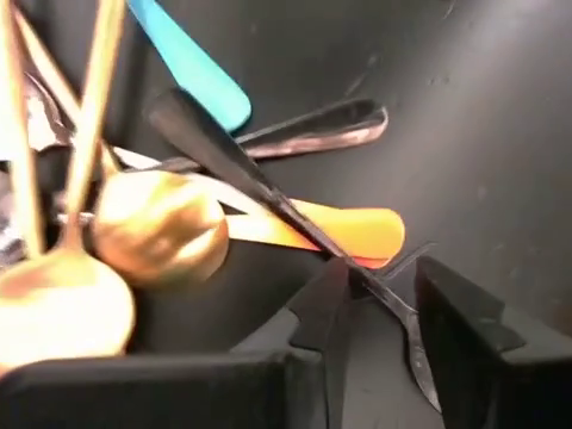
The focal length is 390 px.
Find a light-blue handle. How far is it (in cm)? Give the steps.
Location: (198, 73)
Endpoints: (173, 73), (199, 47)
Apparent size = sqrt((199 - 173)^2 + (73 - 47)^2) = 37 px
Physical size ≈ 1.4 cm
Distance from the camera = focal length * physical size / apparent size = 390 * 1.4 / 37 = 14.8 cm
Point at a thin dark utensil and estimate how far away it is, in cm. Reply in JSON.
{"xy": [180, 119], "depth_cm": 12.7}
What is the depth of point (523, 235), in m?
0.169
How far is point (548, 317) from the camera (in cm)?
16.7
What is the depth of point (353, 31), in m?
0.157
